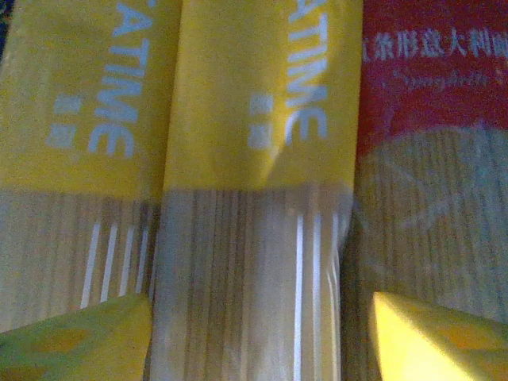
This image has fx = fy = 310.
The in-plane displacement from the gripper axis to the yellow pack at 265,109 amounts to 0.2 cm to the right and 5.0 cm up.
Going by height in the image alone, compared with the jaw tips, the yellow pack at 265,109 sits higher.
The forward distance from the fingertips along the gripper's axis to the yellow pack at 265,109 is 4.7 cm.
